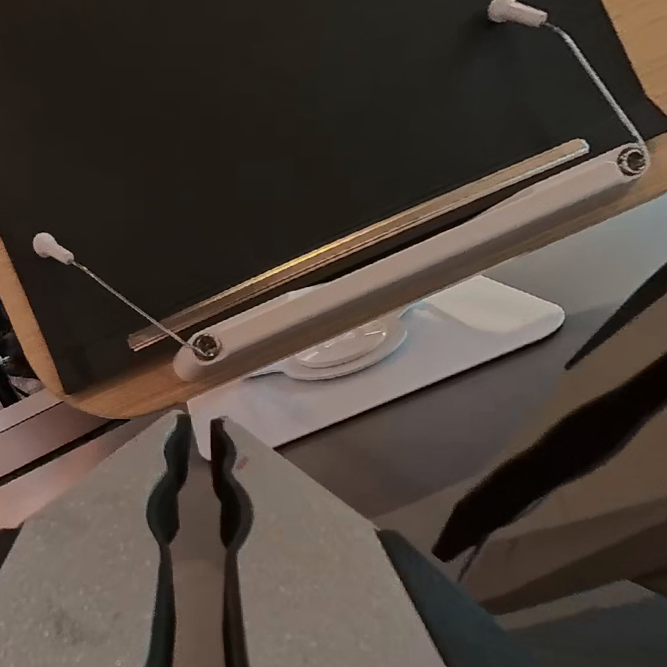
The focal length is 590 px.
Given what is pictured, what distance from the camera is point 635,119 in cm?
32.1

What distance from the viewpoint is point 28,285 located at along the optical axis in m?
0.256

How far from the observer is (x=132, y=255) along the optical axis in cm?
26.7

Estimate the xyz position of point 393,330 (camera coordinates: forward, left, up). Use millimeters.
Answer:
(419, -34, -4)

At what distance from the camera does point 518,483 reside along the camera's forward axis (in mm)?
180

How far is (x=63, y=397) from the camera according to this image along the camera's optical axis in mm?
250

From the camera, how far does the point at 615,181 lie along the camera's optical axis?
29.2cm

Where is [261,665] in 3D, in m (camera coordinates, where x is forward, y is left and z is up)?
(0.065, 0.009, -0.041)

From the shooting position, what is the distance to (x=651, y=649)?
181 millimetres

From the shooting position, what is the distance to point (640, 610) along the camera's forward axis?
195mm

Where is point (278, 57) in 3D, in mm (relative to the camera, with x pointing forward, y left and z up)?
(301, 30, 117)

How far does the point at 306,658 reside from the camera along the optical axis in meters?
0.068
